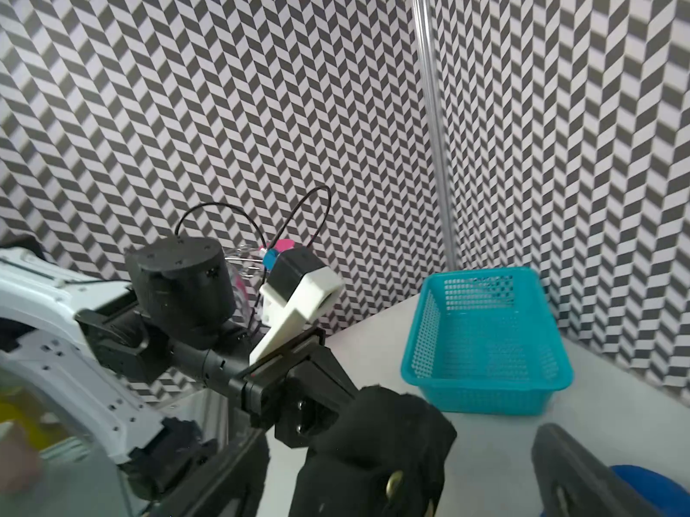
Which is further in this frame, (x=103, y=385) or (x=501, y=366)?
(x=501, y=366)

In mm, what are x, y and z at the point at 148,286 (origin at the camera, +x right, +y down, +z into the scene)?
(-149, 21, 236)

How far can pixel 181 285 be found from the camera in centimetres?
23.5

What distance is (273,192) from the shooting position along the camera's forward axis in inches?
27.63

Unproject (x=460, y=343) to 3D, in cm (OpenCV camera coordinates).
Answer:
(26.5, 18.1, 63.5)

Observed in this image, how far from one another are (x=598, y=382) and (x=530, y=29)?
0.574 m

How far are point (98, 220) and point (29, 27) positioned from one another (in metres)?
0.289

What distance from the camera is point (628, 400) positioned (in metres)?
0.427

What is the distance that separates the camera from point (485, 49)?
0.551 m

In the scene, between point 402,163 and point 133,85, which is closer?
point 133,85

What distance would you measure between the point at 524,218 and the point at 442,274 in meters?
0.216

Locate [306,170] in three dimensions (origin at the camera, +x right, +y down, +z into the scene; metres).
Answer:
(-0.087, -0.196, 0.710)

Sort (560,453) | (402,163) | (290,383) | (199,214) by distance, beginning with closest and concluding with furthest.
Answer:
(560,453) → (290,383) → (199,214) → (402,163)

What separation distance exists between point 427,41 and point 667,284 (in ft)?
2.155

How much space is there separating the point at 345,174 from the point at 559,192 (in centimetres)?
46.5

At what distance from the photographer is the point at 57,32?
0.524 metres

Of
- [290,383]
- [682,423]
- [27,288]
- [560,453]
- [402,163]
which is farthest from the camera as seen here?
[402,163]

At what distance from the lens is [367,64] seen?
678 millimetres

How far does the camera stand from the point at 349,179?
75.0 cm

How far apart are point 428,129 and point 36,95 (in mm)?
778

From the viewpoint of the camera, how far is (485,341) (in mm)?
616

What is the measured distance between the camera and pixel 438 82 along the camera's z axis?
2.338 ft

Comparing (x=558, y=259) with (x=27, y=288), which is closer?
(x=27, y=288)
